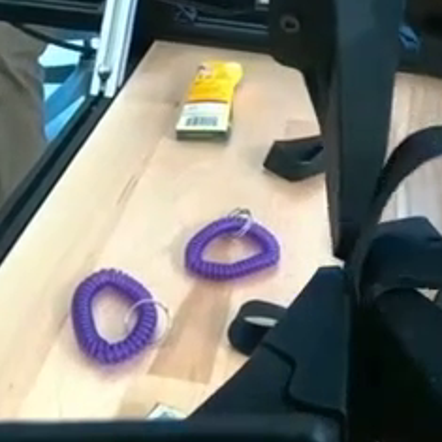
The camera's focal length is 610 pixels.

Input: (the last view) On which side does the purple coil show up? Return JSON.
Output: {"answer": "left"}
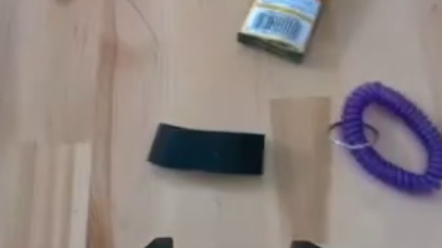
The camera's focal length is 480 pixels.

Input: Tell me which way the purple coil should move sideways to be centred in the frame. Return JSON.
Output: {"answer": "left"}
